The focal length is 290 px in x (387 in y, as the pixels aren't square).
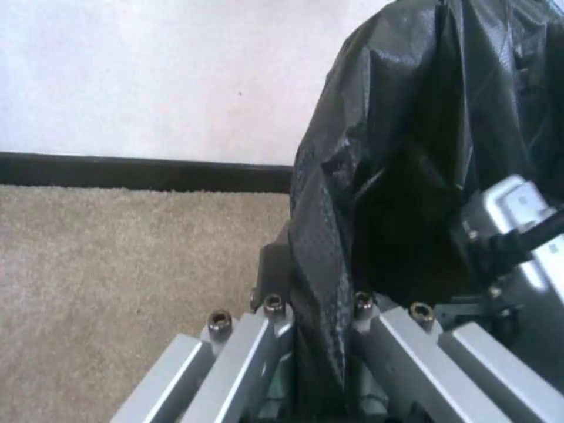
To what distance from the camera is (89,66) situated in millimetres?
428

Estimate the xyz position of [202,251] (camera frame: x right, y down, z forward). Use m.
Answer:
(-0.141, 0.050, 0.516)

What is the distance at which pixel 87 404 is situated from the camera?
0.371 m

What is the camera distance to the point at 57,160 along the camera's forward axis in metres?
0.501

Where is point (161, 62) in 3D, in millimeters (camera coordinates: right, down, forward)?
(-185, -177, 440)

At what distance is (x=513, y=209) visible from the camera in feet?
0.410

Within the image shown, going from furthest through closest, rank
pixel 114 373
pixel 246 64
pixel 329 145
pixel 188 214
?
pixel 188 214, pixel 246 64, pixel 114 373, pixel 329 145

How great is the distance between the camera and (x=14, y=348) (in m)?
0.389

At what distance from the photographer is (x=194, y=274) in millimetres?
492

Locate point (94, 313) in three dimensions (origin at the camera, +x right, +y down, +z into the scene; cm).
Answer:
(-28.2, 11.2, 42.9)

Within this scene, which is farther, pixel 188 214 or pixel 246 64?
pixel 188 214

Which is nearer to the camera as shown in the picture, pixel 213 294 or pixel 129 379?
pixel 129 379

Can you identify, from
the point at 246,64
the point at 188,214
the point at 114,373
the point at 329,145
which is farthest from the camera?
the point at 188,214

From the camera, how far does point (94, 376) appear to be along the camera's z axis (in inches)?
15.26

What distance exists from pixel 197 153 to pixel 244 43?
0.597 ft

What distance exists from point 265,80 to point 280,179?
16.9 centimetres

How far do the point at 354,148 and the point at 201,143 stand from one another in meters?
0.463

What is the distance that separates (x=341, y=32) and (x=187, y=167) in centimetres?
33.0

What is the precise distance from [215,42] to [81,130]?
0.857ft

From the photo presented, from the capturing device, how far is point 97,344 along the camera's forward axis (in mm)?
408

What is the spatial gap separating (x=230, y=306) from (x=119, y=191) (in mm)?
281

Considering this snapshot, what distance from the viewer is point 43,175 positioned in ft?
1.675

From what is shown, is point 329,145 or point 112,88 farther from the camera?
point 112,88
